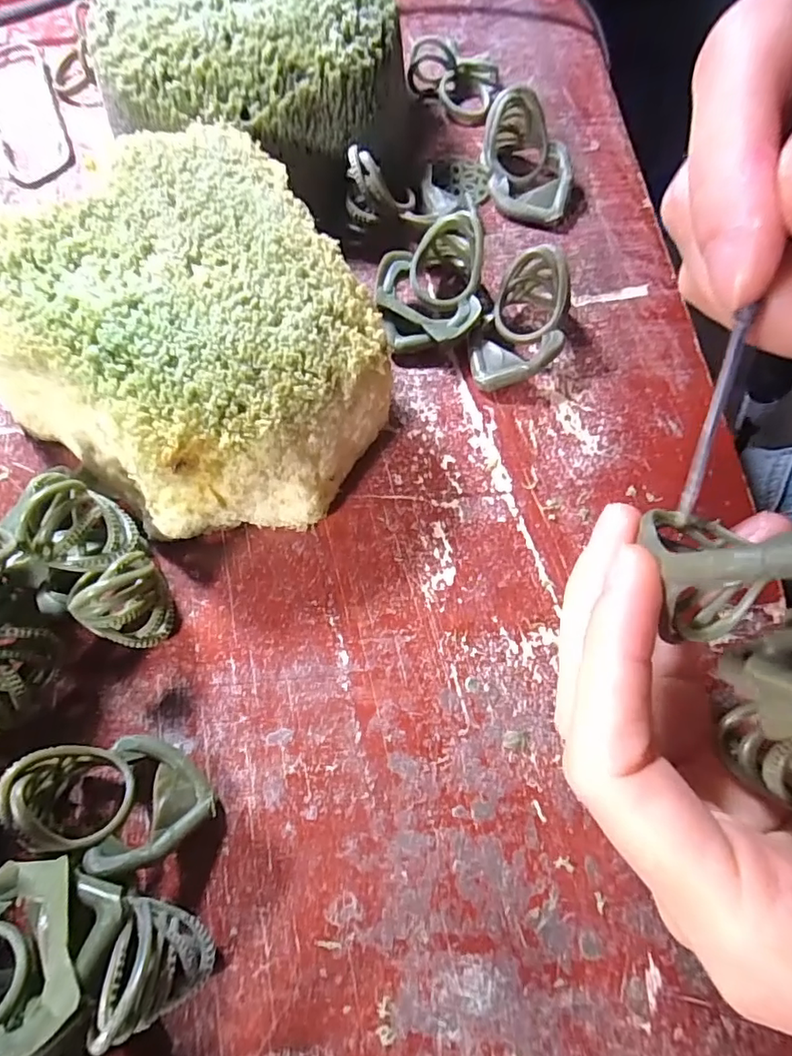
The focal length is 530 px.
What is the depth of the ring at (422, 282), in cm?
17.3
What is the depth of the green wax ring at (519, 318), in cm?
16.9
